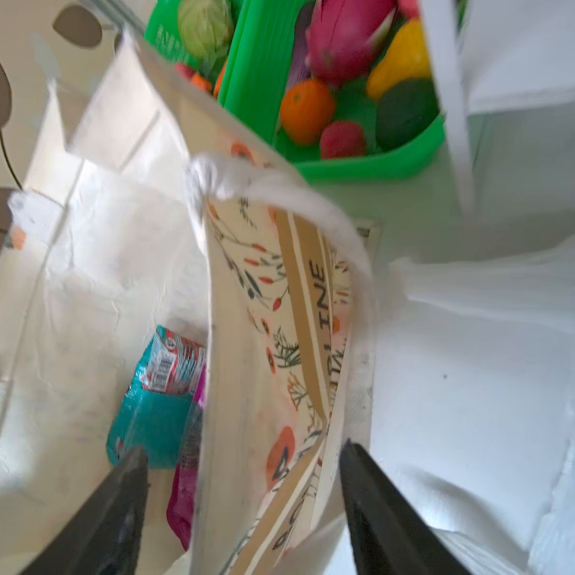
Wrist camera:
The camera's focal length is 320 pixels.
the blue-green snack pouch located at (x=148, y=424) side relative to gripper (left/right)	Left
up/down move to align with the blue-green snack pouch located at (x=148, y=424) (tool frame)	Down 167 mm
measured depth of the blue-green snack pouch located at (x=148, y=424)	308 mm
